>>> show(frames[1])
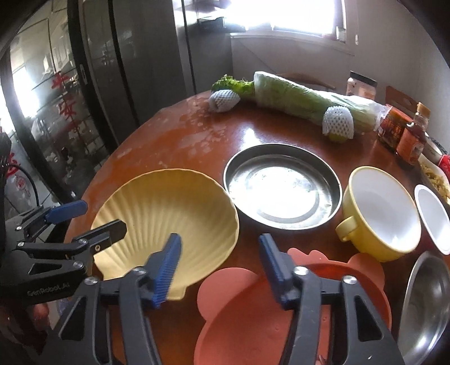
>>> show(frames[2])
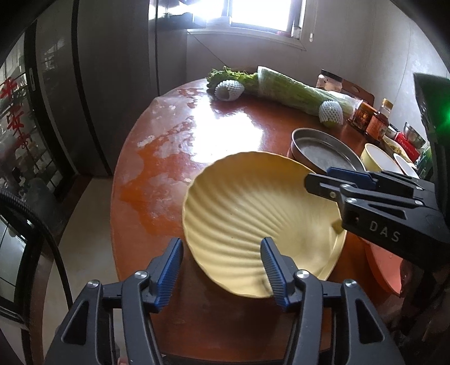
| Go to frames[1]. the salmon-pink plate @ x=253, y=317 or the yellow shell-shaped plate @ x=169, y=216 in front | salmon-pink plate |
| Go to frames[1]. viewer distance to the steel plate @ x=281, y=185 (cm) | 20.3 |
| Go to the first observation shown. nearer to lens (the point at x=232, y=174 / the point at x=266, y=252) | point at x=266, y=252 |
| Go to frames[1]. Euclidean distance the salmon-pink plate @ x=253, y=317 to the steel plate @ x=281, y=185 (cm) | 15.1 |
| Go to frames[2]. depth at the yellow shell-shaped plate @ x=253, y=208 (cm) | 15.8 |
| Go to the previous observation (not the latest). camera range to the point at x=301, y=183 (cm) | 20.3 |
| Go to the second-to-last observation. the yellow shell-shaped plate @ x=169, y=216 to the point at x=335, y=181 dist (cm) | 19.5 |
